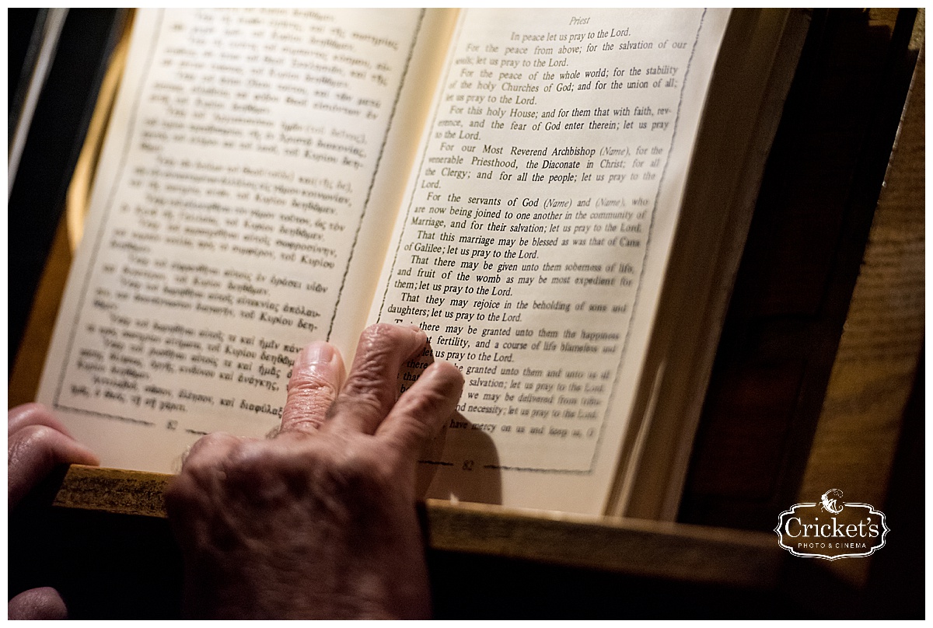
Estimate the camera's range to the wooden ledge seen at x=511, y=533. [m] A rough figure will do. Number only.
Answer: 0.25
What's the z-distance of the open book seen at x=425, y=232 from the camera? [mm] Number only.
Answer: 308
